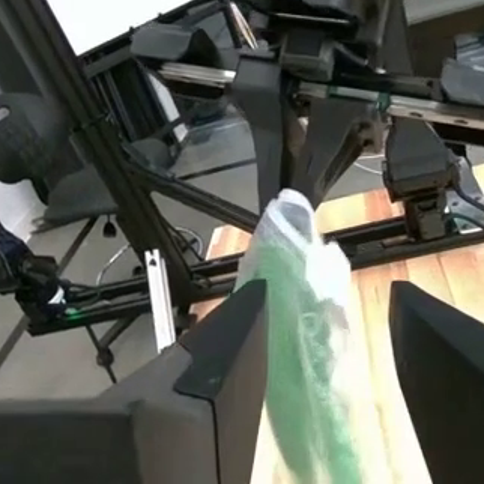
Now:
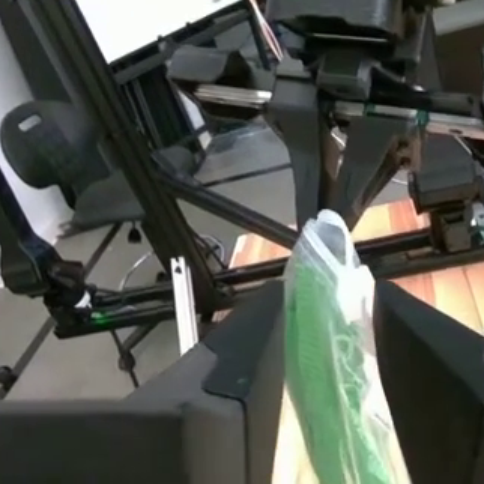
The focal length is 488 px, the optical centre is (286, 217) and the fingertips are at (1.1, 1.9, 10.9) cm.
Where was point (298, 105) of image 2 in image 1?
[261, 86]
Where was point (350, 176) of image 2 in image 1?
[312, 156]
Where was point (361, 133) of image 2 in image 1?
[322, 113]
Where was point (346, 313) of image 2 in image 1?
[316, 291]
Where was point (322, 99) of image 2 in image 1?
[285, 80]
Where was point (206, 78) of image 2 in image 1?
[170, 56]
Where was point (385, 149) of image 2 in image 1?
[346, 130]
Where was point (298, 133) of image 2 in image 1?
[261, 112]
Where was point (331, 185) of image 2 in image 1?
[293, 165]
